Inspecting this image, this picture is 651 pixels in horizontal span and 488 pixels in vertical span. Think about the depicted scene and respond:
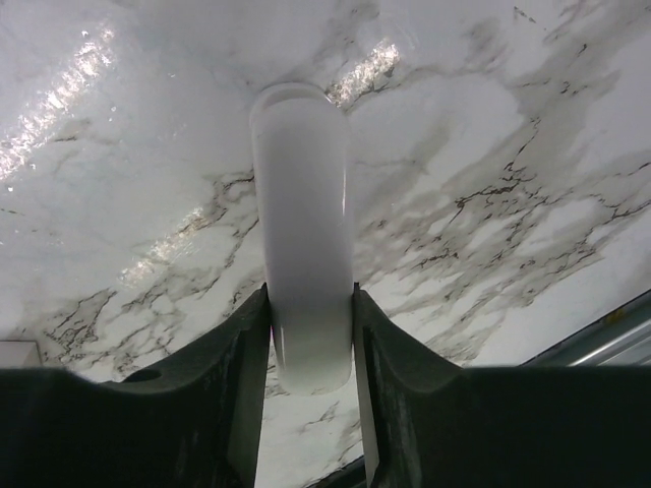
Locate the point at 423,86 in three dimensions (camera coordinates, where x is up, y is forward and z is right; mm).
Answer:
(57, 143, 34)

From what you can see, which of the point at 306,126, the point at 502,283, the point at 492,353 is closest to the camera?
the point at 306,126

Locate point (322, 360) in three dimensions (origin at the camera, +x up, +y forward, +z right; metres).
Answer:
(-0.040, 0.139, -0.002)

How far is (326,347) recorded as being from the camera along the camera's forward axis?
137 mm

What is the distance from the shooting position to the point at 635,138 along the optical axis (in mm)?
172

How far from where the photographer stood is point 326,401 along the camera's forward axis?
23.6cm

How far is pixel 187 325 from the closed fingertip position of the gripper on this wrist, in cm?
7.0

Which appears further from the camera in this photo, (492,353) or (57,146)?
(492,353)

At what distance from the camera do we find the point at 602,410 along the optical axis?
0.032m

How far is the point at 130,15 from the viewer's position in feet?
0.377

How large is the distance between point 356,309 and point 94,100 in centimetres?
10.7

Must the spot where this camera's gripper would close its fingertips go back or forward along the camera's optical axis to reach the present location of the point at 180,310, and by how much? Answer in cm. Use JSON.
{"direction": "forward", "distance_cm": 2.9}

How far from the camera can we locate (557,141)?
0.166 meters

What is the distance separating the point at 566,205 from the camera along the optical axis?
186mm

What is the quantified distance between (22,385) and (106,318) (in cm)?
15.7

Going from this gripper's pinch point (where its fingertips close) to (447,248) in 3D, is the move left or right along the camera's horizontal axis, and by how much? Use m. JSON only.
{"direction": "right", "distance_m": 0.062}

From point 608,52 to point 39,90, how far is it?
7.78 inches

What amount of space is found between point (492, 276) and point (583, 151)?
2.75 inches

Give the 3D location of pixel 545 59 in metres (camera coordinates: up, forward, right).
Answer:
(0.069, 0.145, 0.080)

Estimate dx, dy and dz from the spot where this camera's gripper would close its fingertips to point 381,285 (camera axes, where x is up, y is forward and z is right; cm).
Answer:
(0.1, 4.3, 3.2)

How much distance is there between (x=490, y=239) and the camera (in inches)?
7.45

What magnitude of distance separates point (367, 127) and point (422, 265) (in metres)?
0.075

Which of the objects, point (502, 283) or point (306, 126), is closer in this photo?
point (306, 126)

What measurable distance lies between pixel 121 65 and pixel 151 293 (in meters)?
0.090

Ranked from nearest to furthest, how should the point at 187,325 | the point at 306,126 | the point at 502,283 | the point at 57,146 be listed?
1. the point at 306,126
2. the point at 57,146
3. the point at 187,325
4. the point at 502,283

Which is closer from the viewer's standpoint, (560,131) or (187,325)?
(560,131)

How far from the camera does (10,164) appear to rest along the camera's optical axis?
13.1 cm
